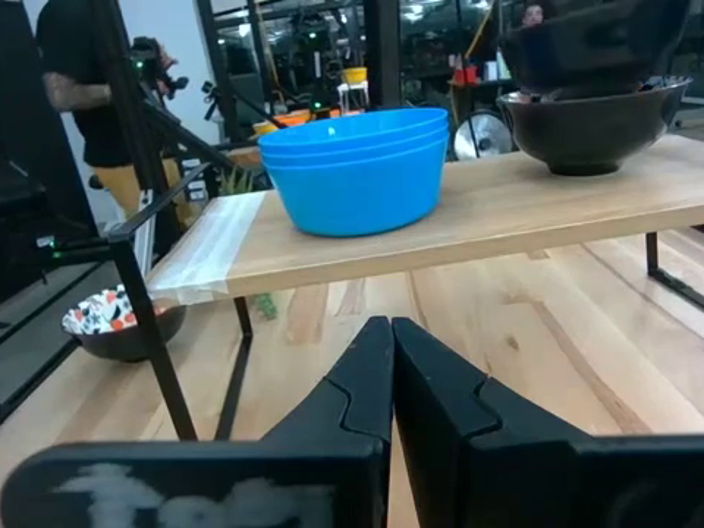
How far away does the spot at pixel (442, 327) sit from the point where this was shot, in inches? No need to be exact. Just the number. 18
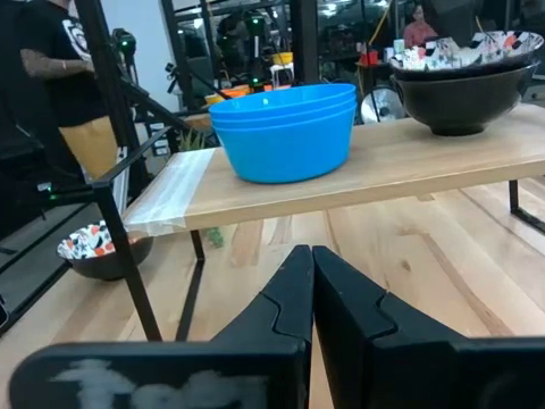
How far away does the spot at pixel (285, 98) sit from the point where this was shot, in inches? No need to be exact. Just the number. 14
